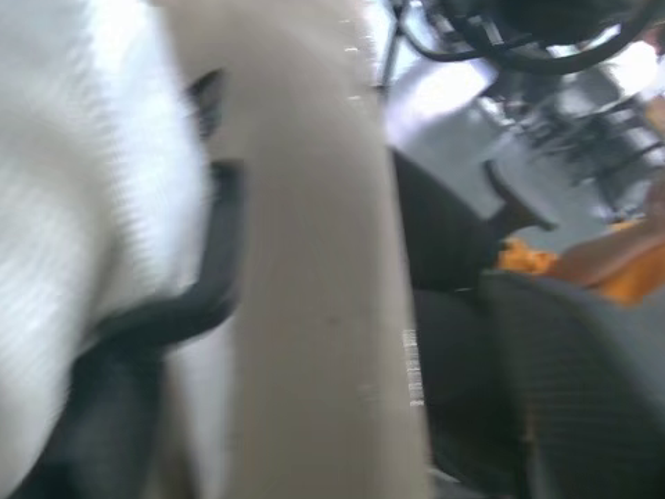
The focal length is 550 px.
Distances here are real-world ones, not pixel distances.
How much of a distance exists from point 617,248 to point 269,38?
0.812m

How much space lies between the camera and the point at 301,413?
0.151 meters

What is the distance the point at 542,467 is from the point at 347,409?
91 millimetres

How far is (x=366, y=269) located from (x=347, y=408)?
0.221ft

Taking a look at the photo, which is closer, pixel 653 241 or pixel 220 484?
pixel 220 484

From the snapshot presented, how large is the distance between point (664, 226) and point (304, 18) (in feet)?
2.557

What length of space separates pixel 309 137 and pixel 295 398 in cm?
13.2

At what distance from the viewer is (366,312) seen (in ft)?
0.660

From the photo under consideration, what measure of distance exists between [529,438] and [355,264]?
0.136 metres

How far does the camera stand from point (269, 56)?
266mm

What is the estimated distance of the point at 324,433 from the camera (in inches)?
6.02

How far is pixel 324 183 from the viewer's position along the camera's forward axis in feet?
0.769

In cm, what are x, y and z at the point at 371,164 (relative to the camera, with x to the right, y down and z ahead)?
(1.9, -4.2, 27.8)

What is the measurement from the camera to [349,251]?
217 mm

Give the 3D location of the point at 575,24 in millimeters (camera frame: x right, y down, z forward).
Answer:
(123, -114, 290)

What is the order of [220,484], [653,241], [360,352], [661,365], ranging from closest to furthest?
[661,365]
[220,484]
[360,352]
[653,241]

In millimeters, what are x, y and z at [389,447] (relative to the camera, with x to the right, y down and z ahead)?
(18, 61, 169)

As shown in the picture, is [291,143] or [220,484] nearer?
[220,484]

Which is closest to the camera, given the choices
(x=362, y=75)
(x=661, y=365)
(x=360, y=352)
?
(x=661, y=365)

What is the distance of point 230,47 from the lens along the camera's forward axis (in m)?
0.243

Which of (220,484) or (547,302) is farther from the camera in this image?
(220,484)

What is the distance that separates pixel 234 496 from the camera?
0.397 ft

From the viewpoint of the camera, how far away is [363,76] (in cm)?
34.0
